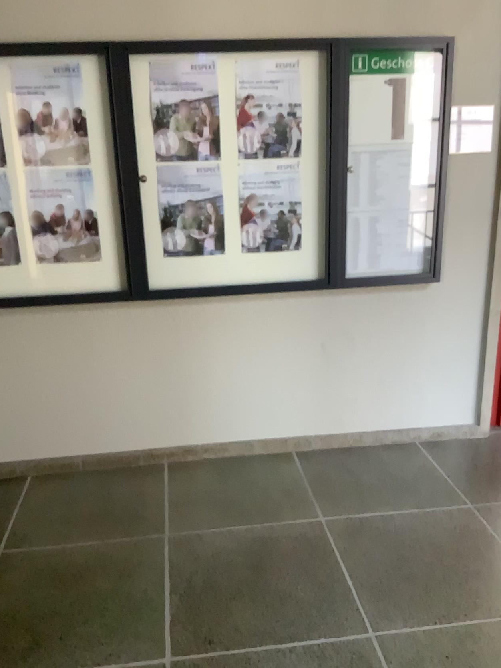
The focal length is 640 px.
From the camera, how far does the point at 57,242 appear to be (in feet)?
9.81

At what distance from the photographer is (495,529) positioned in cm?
266

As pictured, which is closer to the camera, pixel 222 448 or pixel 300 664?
pixel 300 664

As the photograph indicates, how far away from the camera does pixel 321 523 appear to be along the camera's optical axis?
9.00 feet

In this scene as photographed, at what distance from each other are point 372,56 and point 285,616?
2.39m

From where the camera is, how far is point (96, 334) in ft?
10.3

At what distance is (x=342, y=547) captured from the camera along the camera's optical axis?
2.58 m

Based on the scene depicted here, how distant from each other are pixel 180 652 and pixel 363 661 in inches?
22.9

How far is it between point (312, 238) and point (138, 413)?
1.24 m

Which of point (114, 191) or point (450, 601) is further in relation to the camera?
point (114, 191)

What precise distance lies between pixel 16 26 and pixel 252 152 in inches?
44.2

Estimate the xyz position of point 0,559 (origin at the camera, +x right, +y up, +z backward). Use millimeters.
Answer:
(-990, -896, -2542)

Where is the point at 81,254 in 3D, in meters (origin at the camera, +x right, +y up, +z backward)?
(-0.79, 0.37, -3.02)

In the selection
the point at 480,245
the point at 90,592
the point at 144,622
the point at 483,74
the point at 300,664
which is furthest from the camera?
the point at 480,245

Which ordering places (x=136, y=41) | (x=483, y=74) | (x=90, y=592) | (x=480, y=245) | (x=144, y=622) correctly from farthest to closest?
1. (x=480, y=245)
2. (x=483, y=74)
3. (x=136, y=41)
4. (x=90, y=592)
5. (x=144, y=622)

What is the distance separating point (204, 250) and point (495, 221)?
4.76 ft

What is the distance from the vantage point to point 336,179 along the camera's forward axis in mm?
3059

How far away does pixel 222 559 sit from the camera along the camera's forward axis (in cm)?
252

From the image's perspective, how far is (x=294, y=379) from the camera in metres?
3.35

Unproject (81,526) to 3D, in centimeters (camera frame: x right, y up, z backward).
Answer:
(-73, -83, -276)

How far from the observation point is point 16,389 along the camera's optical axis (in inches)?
125

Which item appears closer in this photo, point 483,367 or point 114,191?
point 114,191

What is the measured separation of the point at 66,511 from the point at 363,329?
1.69m
